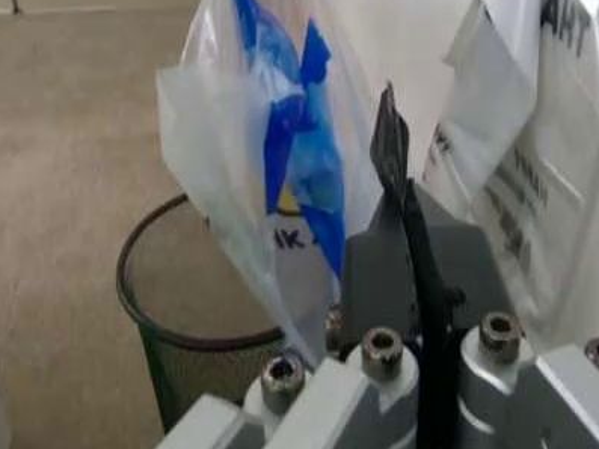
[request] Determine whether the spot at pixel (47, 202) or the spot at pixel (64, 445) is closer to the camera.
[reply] The spot at pixel (64, 445)
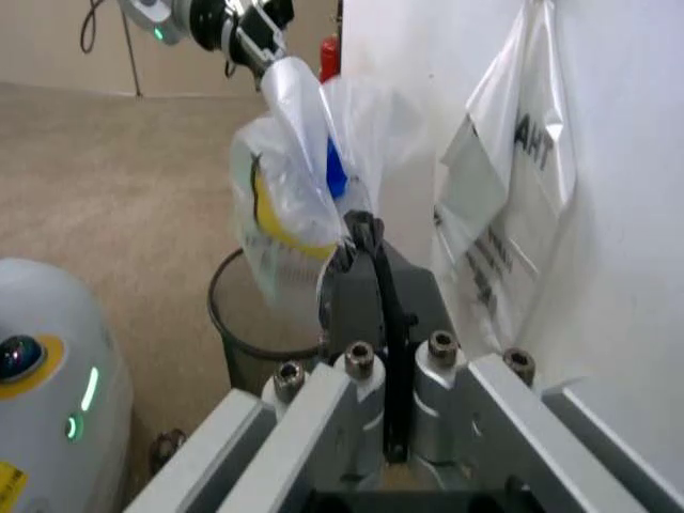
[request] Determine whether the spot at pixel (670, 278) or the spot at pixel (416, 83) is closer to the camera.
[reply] The spot at pixel (670, 278)
